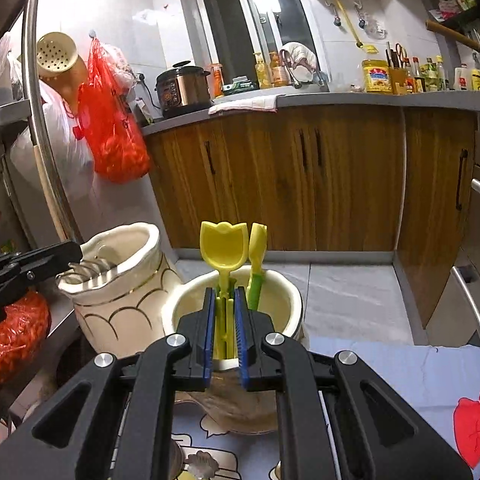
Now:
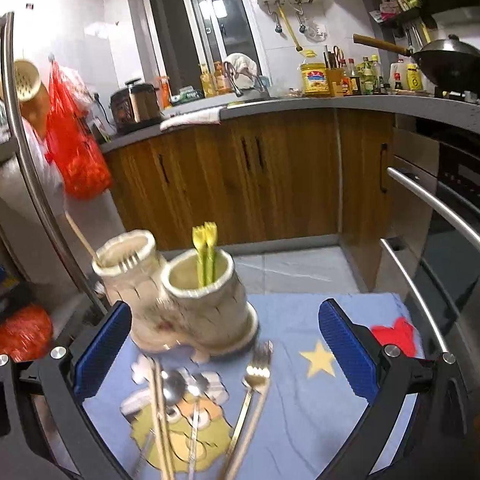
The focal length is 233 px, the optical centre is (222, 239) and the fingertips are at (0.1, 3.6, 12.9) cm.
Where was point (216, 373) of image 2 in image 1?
[233, 455]
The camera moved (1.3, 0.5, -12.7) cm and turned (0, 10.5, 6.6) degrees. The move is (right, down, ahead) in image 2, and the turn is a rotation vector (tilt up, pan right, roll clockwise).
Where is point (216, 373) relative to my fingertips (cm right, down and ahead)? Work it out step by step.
Match in image 1: (233, 455)
Lens distortion: too large to triangulate
Depth by eye ≈ 25.5 cm
Right of the camera ≈ -0.8 cm
Down from the camera ≈ 16.6 cm
From the fingertips = (right, down, depth) - fingertips = (-0.8, 16.6, 25.5) - (0.1, 3.6, 12.9) = (-0.9, 13.0, 12.6) cm
Would closing now pinch that exact spot? no
